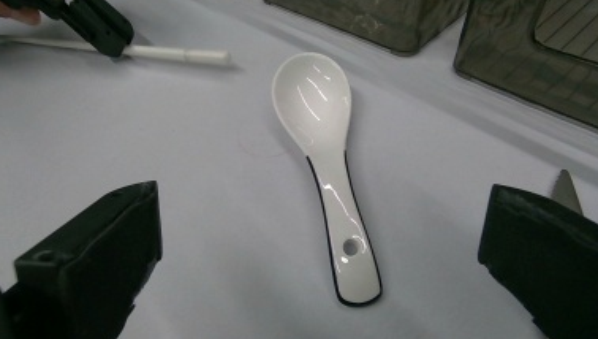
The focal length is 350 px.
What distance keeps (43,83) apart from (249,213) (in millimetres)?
218

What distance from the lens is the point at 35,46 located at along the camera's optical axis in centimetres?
29.8

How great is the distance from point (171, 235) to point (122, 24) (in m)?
0.176

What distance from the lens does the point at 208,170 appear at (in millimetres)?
180

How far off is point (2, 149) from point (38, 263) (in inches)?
8.85

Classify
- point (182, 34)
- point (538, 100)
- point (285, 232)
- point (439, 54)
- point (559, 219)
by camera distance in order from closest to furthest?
point (559, 219) → point (285, 232) → point (538, 100) → point (439, 54) → point (182, 34)

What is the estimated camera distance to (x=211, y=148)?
190 mm

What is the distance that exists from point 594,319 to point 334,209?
97 mm

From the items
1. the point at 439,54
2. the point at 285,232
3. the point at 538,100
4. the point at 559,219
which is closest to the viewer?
the point at 559,219

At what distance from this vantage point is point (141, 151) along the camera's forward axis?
0.195m

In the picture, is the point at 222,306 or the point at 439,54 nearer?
the point at 222,306

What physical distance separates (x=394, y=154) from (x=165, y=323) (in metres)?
0.127

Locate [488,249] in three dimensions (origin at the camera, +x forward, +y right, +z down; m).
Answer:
(0.086, 0.046, 0.020)

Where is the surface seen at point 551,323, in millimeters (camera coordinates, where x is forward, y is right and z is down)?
(72, 51, 31)

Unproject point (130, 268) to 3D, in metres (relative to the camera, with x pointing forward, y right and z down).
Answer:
(0.067, -0.034, 0.020)

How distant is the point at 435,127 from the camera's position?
0.179 m

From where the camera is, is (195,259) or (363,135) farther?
(363,135)

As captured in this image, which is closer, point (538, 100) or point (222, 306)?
point (222, 306)

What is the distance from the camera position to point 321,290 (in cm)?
13.4

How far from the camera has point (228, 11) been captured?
0.289 m

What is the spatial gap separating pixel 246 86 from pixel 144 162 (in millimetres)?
79

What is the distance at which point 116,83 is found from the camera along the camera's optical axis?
0.243 m

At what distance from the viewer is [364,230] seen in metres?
0.146
